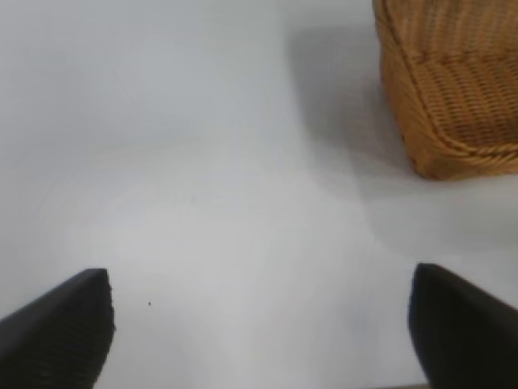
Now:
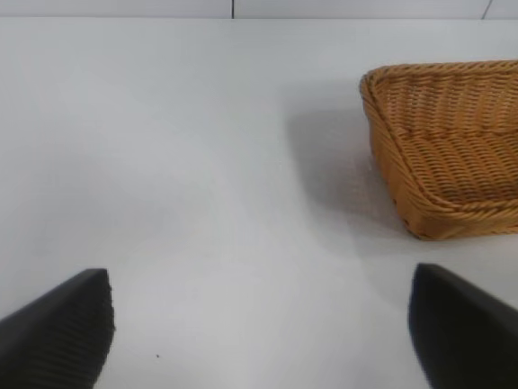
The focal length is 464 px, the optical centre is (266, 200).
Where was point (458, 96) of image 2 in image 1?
[482, 13]
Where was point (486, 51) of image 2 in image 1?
out of view
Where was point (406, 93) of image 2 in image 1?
[424, 8]
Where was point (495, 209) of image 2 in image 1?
[514, 153]
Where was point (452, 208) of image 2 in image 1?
[467, 152]
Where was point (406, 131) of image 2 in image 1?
[420, 53]
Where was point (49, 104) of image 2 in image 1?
[18, 16]
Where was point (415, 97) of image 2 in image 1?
[435, 13]
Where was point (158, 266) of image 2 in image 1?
[147, 208]
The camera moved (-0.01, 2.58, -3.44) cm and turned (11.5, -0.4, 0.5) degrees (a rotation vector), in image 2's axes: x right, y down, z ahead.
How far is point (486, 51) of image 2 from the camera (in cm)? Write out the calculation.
Same point in image 1: out of view, so can't triangulate
Estimated depth ≈ 67.3 cm
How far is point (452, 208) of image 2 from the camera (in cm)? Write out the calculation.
Same point in image 1: (467, 152)
Lens distortion: small
Without the rotation = (467, 152) rotated by (-11.5, 0.4, -0.5) degrees = (471, 244)
Shift in y = 244 - 208 = 36 px
Pixels from centre = 244 - 200 = 44 px
Depth = (focal length * move down - pixels from centre * move ahead) / shift = (464 * 2.58 - 44 * (-3.44)) / 36 = (1197.12 - (-151.36)) / 36 = 1348.48 / 36 = 37.5 cm
